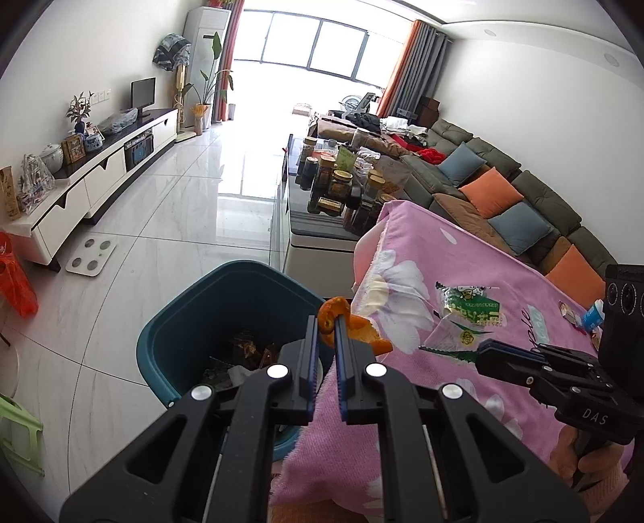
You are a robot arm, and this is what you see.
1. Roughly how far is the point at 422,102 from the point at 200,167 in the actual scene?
approx. 291 cm
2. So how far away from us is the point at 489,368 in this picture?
approx. 12 cm
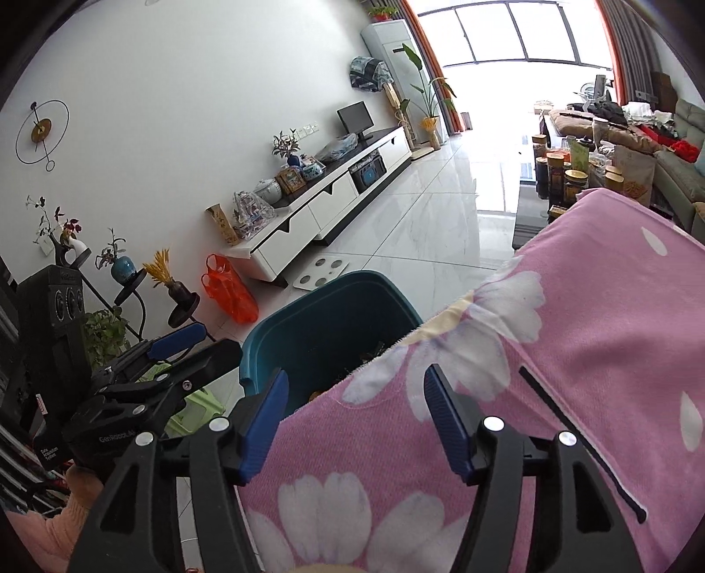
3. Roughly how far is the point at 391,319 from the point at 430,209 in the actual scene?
approx. 158 cm
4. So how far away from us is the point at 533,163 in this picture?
approx. 88 cm
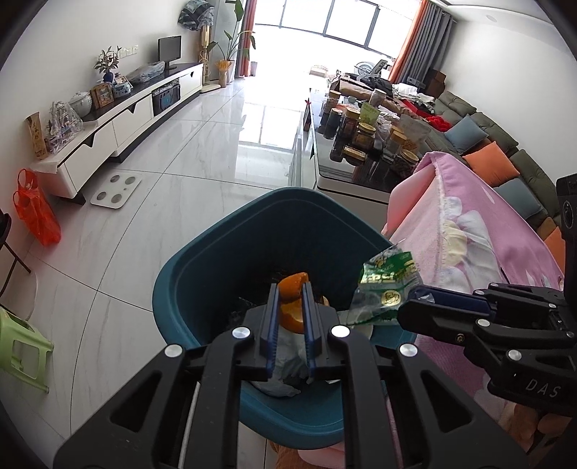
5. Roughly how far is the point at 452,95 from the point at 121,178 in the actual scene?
approx. 337 cm
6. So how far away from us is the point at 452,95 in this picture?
approx. 176 cm
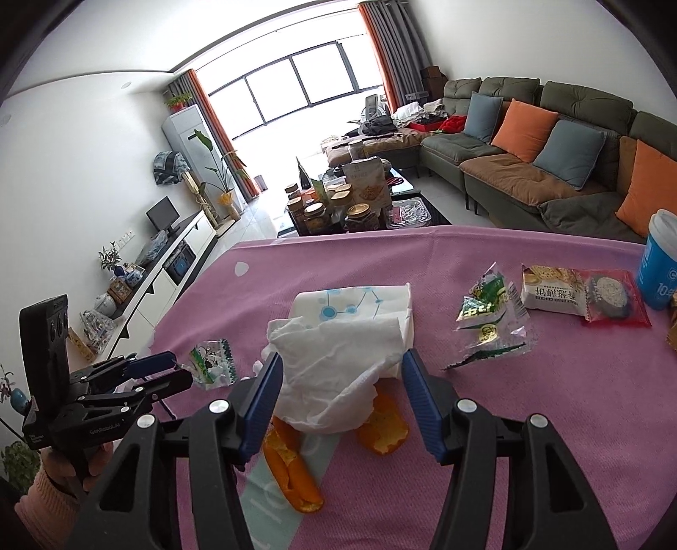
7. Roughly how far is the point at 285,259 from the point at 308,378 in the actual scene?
approx. 20 cm
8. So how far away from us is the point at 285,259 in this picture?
approx. 30 cm
